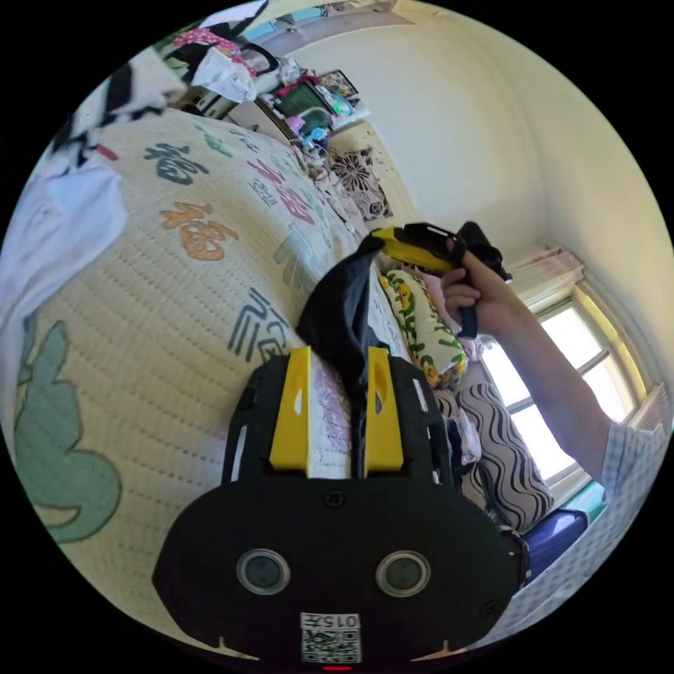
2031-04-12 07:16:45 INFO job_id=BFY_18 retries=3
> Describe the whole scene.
A wide fisheye view shows a bedroom with a large cream bed cover decorated with colourful Chinese characters. A black and yellow gripper is in the foreground, and a person's hand holds another black and yellow tool, with dark cloth stretched between the two. Pillows, a bright window and a cluttered surface with assorted items are around the bed.
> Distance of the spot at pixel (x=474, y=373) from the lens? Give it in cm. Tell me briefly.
Roughly 128.4 centimetres from the viewpoint.
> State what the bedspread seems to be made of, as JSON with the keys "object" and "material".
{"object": "bedspread", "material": "quilted fabric"}
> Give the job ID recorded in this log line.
BFY_18
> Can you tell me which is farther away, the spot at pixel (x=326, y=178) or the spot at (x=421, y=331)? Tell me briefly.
My answer is the spot at (x=421, y=331).
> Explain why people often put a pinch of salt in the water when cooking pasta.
The salt seasons the pasta from within as it absorbs the water.
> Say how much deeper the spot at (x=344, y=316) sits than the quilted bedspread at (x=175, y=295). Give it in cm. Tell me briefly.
The gap is 10.8 centimetres.
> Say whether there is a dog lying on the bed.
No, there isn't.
